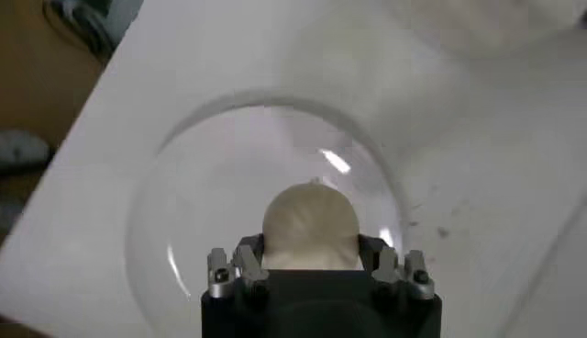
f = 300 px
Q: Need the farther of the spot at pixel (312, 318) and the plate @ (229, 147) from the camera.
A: The plate @ (229, 147)
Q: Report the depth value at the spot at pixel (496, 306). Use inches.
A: 16.2 in
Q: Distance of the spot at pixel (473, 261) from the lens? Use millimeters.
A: 400 mm
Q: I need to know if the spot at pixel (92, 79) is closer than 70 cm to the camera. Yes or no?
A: No
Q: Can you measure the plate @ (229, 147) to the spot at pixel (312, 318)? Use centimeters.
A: 24.9 cm
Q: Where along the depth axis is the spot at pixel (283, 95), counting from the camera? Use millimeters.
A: 355 mm
